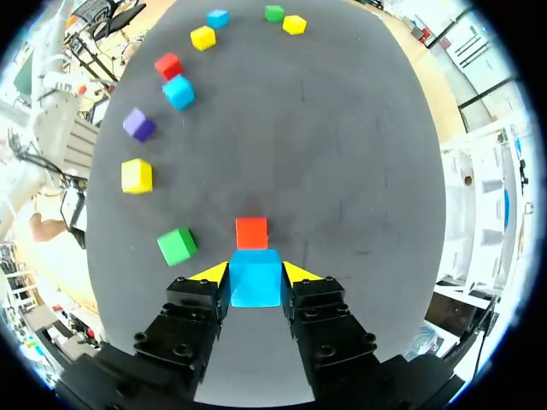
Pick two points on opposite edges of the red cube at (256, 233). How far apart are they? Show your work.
Physical size ≈ 3.1 cm
Endpoints: (236, 233), (267, 233)
Apparent size = 267 − 236 = 31 px
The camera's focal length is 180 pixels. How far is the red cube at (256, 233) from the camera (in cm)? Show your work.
Distance from the camera = focal length × physical size ÷ apparent size = 180 × 3.1 ÷ 31 = 18.0 cm
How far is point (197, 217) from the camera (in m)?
0.20
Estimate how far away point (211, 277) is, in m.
0.09
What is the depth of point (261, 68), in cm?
21.9
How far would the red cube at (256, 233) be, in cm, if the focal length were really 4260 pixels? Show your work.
Distance from the camera = focal length × physical size ÷ apparent size = 4260 × 3.1 ÷ 31 = 426.0 cm
